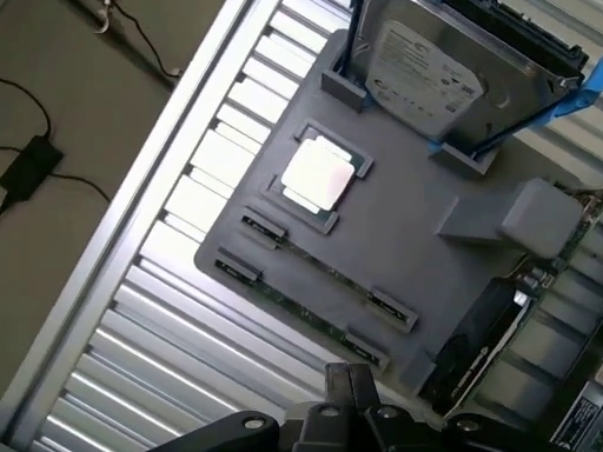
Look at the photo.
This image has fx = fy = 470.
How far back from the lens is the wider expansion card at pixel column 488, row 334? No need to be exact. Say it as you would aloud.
twenty-seven centimetres

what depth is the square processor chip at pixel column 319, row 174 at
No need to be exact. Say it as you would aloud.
thirty-three centimetres

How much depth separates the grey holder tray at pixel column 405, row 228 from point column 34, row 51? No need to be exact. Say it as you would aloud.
eighty-nine centimetres

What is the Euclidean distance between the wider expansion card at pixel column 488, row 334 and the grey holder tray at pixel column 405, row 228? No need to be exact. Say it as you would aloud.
ten centimetres

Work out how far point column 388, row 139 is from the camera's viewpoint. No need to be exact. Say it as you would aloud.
thirty-four centimetres

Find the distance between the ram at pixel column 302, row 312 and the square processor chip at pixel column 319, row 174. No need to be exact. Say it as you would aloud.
ten centimetres

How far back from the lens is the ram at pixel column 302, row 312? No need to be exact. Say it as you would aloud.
thirty-four centimetres

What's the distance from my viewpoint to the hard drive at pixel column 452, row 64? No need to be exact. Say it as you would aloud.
twenty-two centimetres

